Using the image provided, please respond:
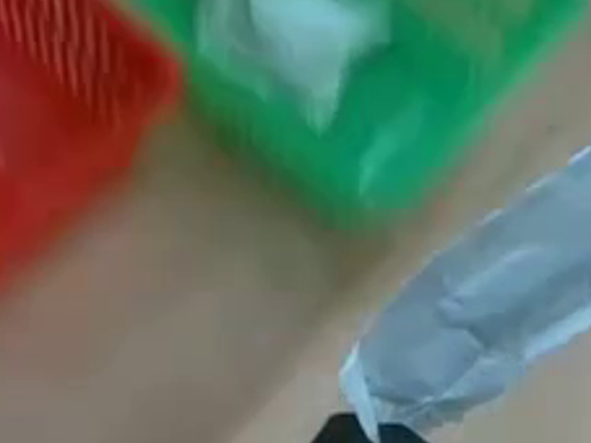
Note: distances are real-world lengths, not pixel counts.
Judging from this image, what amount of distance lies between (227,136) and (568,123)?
13.4cm

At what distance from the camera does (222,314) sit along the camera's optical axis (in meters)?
0.282

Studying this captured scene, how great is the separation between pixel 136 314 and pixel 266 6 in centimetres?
11.6

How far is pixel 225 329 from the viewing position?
0.280 metres

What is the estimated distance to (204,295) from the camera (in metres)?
0.283

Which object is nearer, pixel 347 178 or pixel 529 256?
pixel 529 256

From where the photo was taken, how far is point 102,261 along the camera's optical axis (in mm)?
283

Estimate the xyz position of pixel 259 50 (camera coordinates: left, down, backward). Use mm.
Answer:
(13, -59, -306)

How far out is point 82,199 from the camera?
27.5 cm

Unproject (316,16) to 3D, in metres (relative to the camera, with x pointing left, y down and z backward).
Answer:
(-0.007, -0.072, -0.311)

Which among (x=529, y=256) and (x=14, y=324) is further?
(x=14, y=324)

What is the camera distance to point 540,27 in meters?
0.277

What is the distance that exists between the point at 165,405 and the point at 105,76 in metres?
0.108

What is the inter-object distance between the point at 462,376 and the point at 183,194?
0.668ft

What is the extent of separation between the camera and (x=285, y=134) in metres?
0.256

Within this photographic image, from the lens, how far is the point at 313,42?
0.308 m

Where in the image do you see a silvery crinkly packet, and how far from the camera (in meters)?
(545,264), 0.103 meters
